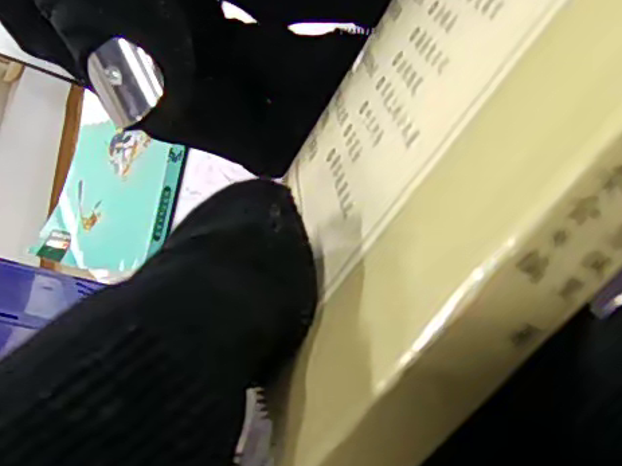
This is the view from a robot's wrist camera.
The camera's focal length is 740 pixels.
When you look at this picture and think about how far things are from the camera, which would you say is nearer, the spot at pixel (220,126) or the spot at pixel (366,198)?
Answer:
Going with the spot at pixel (366,198).
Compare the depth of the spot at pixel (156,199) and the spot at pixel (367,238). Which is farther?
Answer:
That's the spot at pixel (156,199).
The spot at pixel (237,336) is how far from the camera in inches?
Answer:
About 3.1 inches.
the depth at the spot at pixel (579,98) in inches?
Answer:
It's 2.9 inches away.
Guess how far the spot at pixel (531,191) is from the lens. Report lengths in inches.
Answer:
Its depth is about 2.8 inches.
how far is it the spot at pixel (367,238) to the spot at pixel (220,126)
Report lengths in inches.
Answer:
Around 3.8 inches.
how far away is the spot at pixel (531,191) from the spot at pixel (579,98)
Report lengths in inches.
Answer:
I get 0.4 inches.
